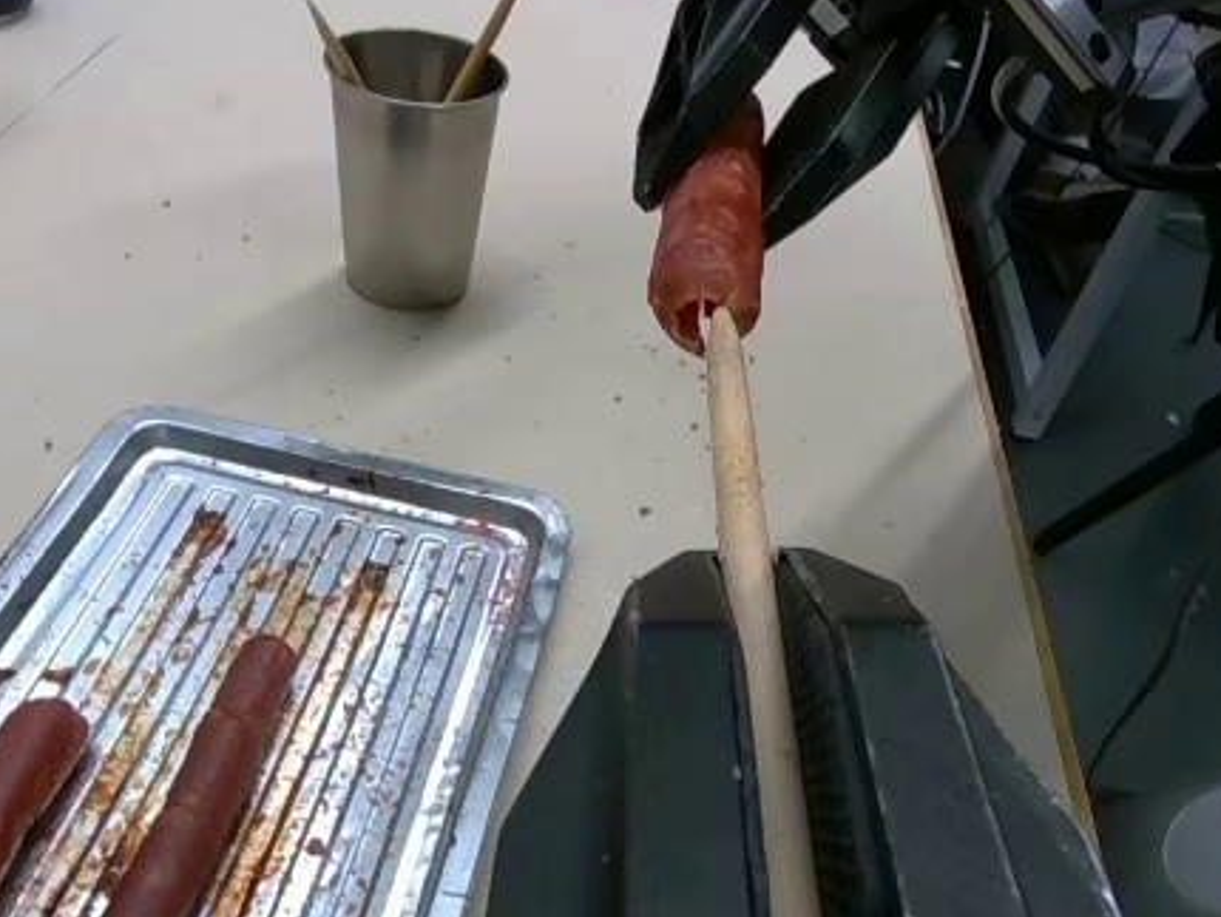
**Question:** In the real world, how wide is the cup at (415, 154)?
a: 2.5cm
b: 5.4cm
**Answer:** b

